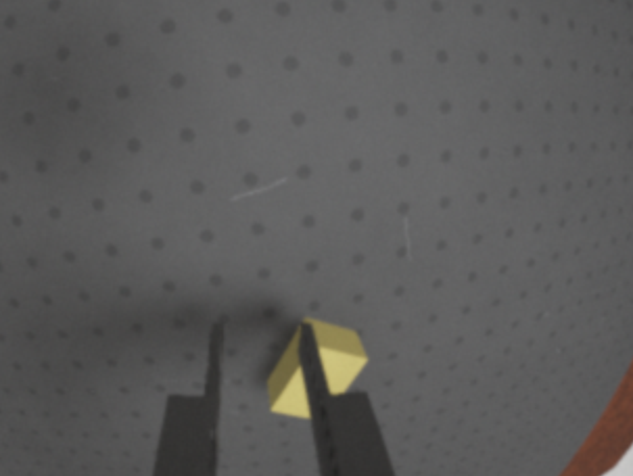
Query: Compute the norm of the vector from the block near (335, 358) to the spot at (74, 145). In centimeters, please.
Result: Measured in 3D, the distance from the block near (335, 358) to the spot at (74, 145) is 14.3 cm.
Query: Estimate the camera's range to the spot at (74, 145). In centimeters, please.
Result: The camera is separated from the spot at (74, 145) by 12.4 cm.
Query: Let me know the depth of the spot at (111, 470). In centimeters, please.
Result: Along the camera's viewing axis, the spot at (111, 470) is 20.9 cm out.
